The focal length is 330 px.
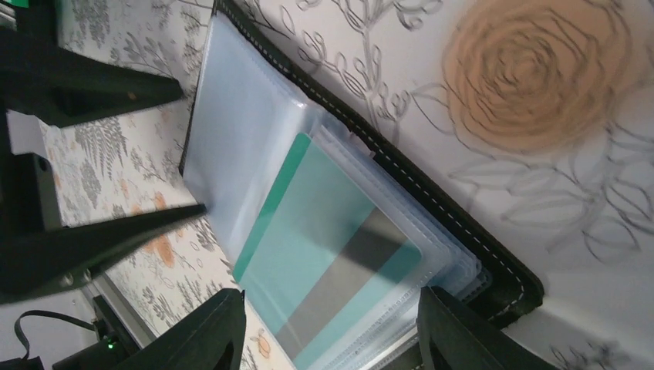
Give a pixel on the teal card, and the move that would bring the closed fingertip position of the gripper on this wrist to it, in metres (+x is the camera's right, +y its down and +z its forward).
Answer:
(308, 224), offset (-0.009, -0.021, 0.022)

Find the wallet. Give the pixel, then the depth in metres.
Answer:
[456,224], 0.091 metres

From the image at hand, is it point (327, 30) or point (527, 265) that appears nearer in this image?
point (527, 265)

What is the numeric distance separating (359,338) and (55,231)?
12.2 cm

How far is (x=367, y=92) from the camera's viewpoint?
103 millimetres

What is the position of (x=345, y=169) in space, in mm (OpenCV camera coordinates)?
(5, -6, 101)

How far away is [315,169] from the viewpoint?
0.108m

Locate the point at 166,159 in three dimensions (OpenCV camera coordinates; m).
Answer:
(-0.105, -0.019, 0.213)

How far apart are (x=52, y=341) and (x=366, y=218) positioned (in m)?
0.787

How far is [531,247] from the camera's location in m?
0.082

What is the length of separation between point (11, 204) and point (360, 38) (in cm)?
17.5

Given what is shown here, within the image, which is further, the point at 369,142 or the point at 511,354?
the point at 369,142

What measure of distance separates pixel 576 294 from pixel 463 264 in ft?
0.084

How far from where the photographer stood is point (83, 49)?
27.4 cm

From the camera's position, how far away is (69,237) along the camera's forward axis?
5.05 inches

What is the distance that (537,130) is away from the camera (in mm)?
76

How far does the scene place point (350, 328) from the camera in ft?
0.381

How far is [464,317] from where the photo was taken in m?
0.071

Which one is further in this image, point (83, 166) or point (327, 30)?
point (83, 166)
